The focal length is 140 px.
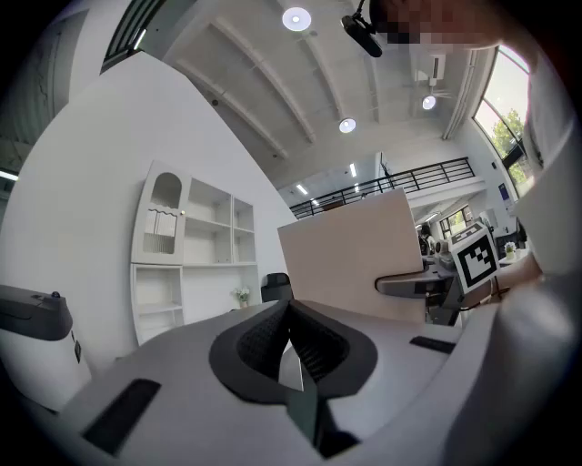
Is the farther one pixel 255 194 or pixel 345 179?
pixel 345 179

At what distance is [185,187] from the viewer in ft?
2.446

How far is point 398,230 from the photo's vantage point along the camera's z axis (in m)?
0.178

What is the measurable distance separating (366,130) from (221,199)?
230.03 inches

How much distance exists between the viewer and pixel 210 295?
3.198 feet

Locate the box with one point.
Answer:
[356,258]

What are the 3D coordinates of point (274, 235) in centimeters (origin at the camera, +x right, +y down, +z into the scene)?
(-24.4, 2.3, 201.8)

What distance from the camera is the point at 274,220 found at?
2112 millimetres

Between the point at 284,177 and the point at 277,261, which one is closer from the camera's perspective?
the point at 277,261

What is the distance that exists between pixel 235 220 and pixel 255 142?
4417 mm

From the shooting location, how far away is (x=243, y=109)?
3.384 meters

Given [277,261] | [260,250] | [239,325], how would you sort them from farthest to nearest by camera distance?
1. [277,261]
2. [260,250]
3. [239,325]

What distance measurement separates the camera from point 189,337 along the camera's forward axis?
52mm

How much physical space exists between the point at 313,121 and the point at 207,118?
14.244ft

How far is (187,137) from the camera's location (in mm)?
978

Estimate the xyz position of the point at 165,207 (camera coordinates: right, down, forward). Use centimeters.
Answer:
(-71.5, -14.8, 62.1)

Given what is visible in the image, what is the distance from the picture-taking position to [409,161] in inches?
156.00

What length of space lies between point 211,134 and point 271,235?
151.6 centimetres
